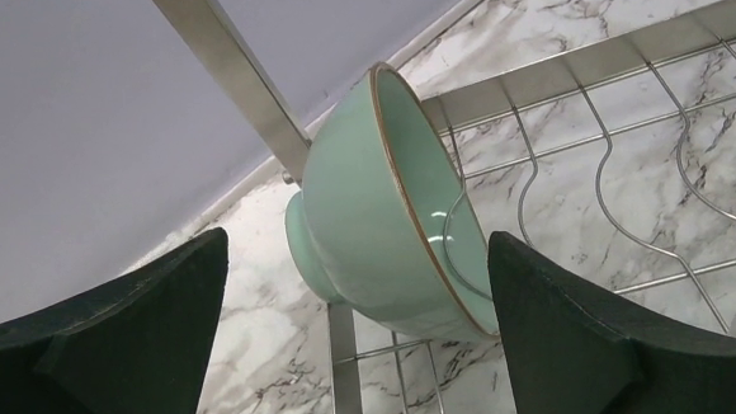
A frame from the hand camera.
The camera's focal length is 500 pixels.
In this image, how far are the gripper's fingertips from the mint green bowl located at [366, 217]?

12 mm

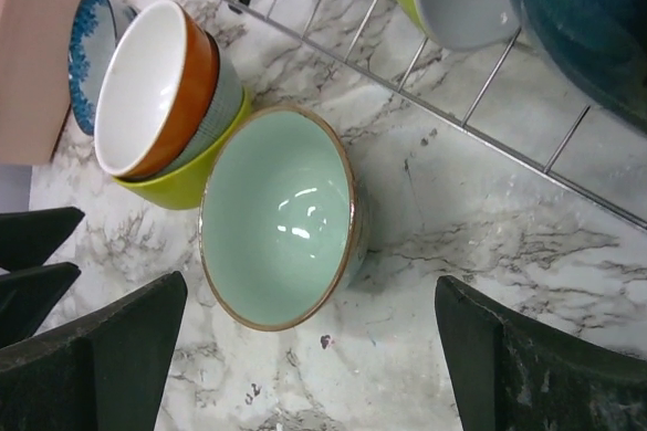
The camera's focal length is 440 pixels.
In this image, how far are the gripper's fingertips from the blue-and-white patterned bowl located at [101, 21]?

366 mm

